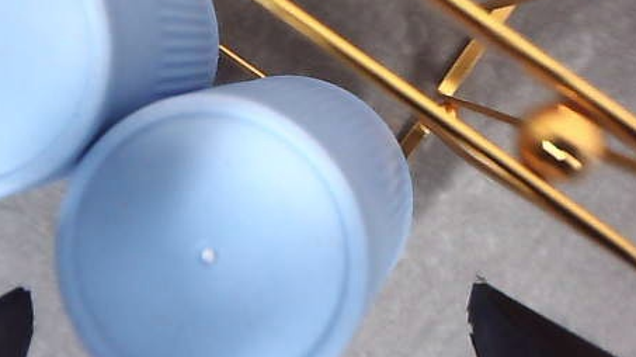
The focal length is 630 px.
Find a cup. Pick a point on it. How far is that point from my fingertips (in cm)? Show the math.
Where the fingertips would meet: at (256, 307), depth ≈ 12.3 cm
Cup: at (235, 221), depth ≈ 11.4 cm
Ahead = object depth - fingertip depth = 11.4 - 12.3 = -0.9 cm
Right of the fingertips ≈ -0.4 cm
Down from the fingertips ≈ -1.8 cm
Distance = √(ahead² + right² + down²) = √((-0.9)² + (-0.4)² + (-1.8)²) = 2.1 cm
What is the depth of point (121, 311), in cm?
11.9
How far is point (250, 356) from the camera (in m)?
0.114
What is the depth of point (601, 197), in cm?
23.1
